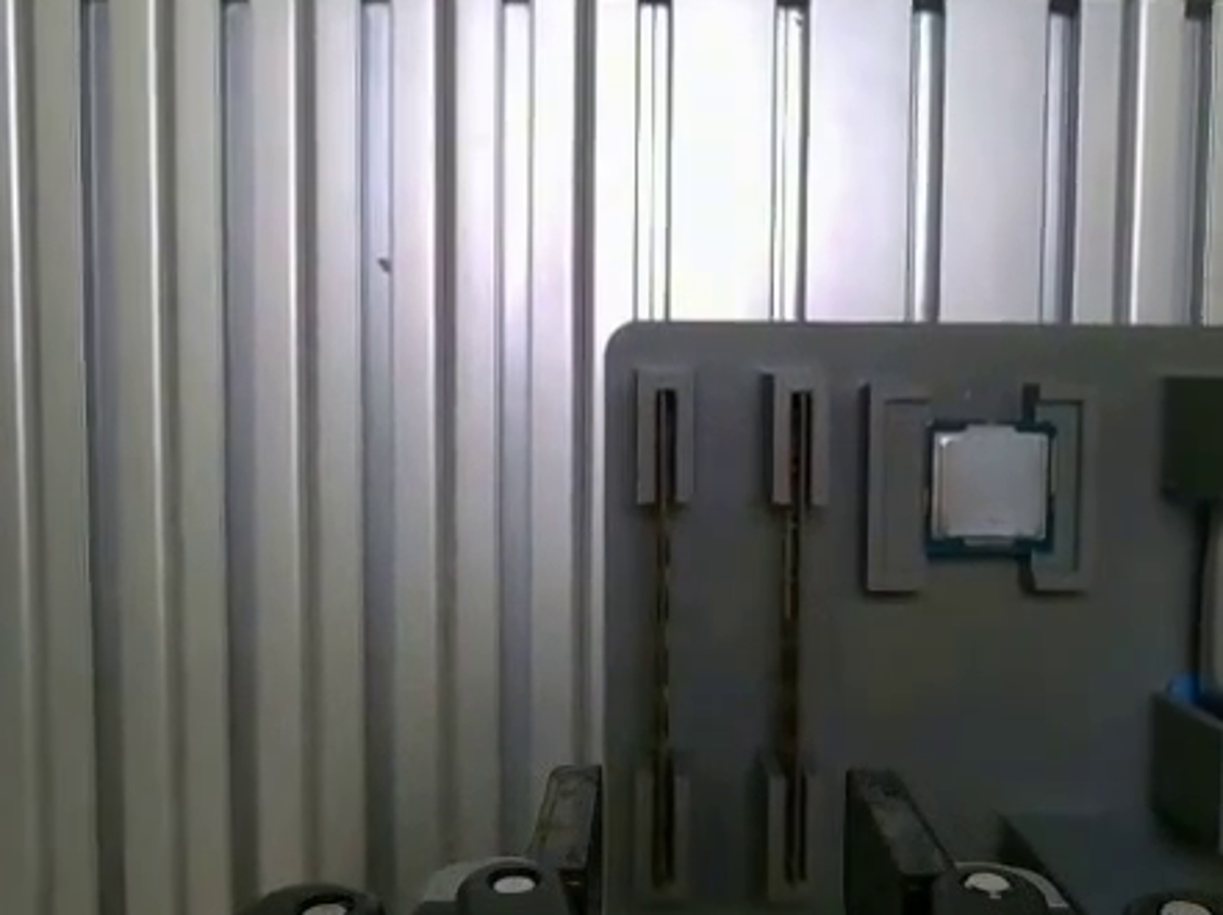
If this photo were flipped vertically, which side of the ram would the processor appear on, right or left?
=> Right
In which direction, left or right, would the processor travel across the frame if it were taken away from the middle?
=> Right
